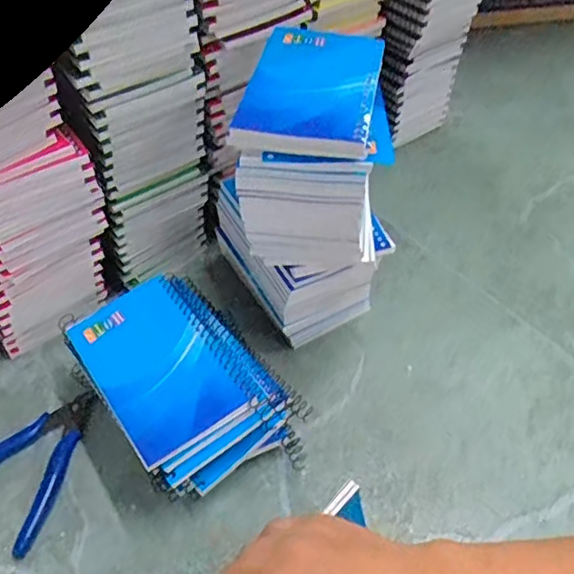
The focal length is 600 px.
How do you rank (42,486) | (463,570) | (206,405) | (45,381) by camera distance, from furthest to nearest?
(45,381), (42,486), (206,405), (463,570)

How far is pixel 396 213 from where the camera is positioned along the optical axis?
608 mm

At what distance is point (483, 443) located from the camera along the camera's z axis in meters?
0.446

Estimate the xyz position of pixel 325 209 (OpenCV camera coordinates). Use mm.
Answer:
(25, -50, 393)

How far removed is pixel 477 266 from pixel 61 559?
0.418 m

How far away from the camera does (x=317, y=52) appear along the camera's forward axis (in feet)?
1.367

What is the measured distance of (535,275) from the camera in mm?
550

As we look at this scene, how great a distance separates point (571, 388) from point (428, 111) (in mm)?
343

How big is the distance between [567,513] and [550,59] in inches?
24.26

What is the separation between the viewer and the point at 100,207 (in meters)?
0.459

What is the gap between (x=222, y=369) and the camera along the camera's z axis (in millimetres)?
405

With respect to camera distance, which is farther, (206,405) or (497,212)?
(497,212)

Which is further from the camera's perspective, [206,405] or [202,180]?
[202,180]

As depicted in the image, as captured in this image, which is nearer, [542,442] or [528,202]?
[542,442]

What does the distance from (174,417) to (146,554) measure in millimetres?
100

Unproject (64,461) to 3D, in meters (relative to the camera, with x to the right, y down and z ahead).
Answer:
(-0.164, 0.129, 0.445)

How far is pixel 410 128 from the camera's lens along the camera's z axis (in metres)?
0.666

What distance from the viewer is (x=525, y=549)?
0.978ft

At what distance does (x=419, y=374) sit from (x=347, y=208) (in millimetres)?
174

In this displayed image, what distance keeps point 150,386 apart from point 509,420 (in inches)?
10.63

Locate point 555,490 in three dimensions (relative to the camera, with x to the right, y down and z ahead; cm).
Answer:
(18.9, 14.3, 42.5)

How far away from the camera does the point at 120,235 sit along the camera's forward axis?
50.5 cm

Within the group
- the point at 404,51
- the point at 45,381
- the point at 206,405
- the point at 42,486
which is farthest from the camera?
the point at 404,51
